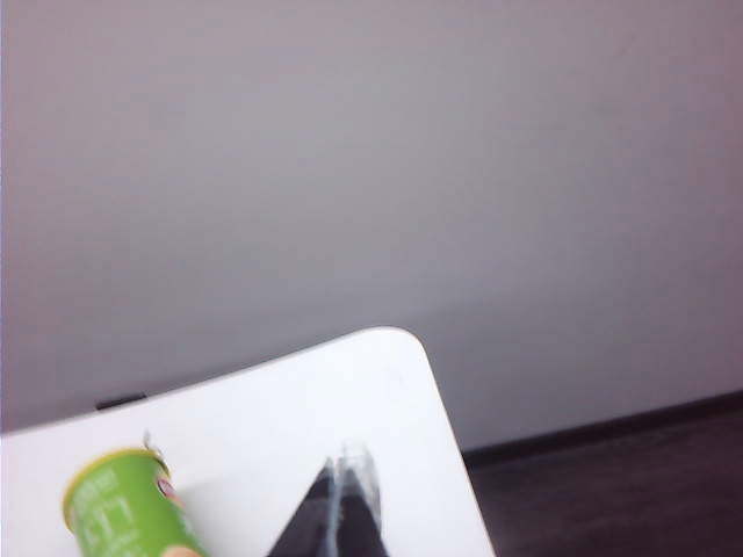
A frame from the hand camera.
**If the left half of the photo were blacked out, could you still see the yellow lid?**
no

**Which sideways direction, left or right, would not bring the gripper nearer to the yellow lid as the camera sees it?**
right

